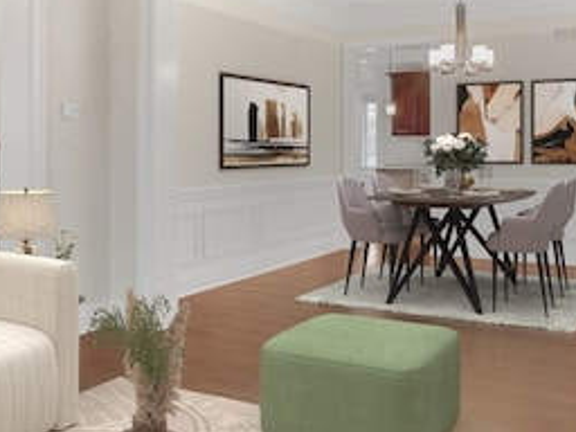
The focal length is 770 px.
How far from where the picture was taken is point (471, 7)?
26.7 ft

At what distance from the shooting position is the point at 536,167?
26.9 feet

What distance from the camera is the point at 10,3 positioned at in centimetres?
440

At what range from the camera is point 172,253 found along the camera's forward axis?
5180mm

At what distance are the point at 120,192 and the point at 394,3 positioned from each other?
4.32m

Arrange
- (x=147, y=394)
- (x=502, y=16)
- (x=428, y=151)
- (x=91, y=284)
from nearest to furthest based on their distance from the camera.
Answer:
1. (x=147, y=394)
2. (x=91, y=284)
3. (x=428, y=151)
4. (x=502, y=16)

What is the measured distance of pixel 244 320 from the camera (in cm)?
538

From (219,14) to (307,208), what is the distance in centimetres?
249

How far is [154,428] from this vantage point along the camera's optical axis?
2.00 m

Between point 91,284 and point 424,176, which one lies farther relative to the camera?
point 424,176

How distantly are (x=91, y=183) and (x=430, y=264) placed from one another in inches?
154

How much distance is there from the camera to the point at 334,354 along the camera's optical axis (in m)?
3.11

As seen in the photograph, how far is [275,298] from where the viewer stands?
243 inches

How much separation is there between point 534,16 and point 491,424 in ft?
18.5

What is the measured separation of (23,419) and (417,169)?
6739 mm

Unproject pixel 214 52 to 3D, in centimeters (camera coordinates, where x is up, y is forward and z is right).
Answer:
(142, 654, -64)

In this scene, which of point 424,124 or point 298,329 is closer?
point 298,329

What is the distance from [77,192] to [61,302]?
5.54 ft

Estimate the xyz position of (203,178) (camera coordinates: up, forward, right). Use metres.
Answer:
(0.32, 6.51, -0.73)

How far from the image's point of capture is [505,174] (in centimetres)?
834

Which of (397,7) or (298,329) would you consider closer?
(298,329)

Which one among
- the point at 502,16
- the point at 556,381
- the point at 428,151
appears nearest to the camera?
the point at 556,381

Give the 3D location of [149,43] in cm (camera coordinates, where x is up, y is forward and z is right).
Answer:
(112, 483, -90)
